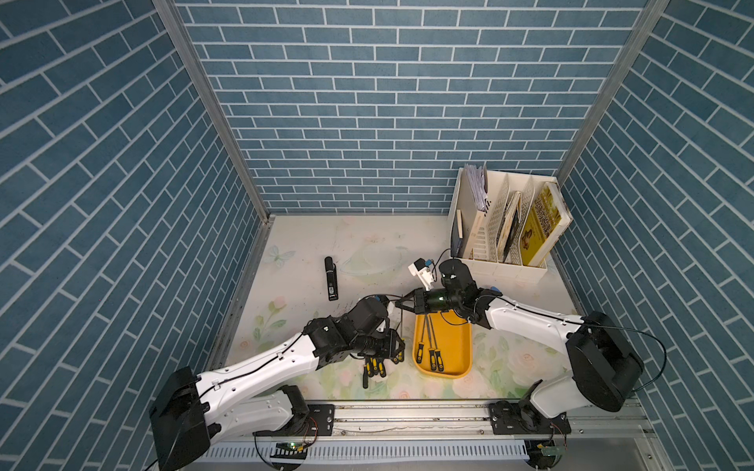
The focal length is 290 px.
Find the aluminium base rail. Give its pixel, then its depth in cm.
(583, 433), 73.4 cm
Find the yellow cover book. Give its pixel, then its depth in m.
(550, 219), 0.901 m
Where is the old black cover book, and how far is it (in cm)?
(506, 240), 103.9 cm
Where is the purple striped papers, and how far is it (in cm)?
(476, 175), 93.6 cm
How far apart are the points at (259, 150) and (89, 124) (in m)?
0.52
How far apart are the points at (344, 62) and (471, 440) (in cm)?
107.1
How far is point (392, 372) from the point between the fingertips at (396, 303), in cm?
20.6
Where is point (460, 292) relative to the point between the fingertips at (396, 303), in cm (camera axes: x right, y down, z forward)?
14.5, -5.8, -13.7
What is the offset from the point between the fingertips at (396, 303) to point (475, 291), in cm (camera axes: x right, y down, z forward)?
18.9, -5.5, -11.3
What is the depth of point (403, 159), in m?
1.06
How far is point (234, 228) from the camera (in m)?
1.04
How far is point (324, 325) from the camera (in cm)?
56.2
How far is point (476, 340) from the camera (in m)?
0.90
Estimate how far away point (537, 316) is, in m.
0.54
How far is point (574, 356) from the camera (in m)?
0.45
